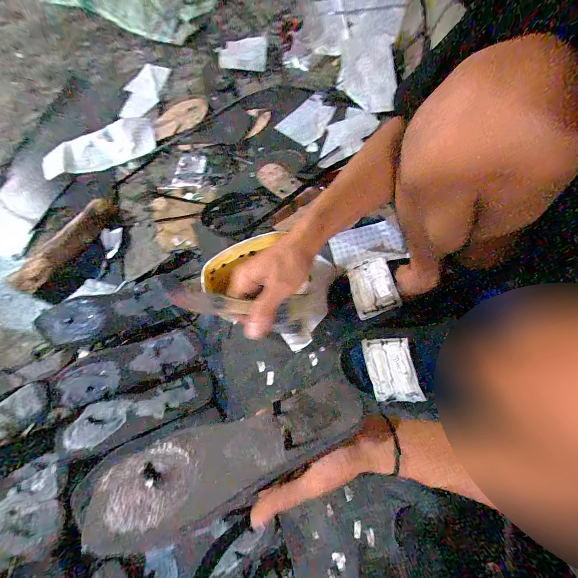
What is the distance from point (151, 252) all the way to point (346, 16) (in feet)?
3.02

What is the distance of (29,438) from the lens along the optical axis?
485mm

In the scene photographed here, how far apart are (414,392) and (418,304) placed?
0.485ft

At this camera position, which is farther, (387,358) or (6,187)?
(6,187)

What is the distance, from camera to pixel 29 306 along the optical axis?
24.35 inches

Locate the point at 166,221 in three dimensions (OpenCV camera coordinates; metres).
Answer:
(-0.283, -0.155, 0.655)

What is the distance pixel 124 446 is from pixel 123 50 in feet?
3.62

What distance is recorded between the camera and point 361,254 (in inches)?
23.86

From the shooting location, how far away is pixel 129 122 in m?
0.76

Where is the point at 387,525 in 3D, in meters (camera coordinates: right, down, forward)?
(0.161, 0.386, 0.465)

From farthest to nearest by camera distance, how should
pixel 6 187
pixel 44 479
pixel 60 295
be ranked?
pixel 6 187
pixel 60 295
pixel 44 479

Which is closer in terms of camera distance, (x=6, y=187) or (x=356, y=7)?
(x=6, y=187)

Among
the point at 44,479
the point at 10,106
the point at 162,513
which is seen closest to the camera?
the point at 162,513

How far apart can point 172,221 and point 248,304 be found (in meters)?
0.46

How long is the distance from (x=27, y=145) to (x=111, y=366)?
2.203ft

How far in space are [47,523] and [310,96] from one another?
1001 mm

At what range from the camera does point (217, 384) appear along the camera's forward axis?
54.1cm

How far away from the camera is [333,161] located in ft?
2.24

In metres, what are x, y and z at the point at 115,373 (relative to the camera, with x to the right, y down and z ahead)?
(-0.324, 0.157, 0.529)

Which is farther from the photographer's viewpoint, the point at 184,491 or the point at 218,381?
the point at 218,381

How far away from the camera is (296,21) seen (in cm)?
91.1

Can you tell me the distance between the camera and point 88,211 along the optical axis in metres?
0.64

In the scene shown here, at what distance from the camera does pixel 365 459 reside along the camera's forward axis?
26.4 centimetres
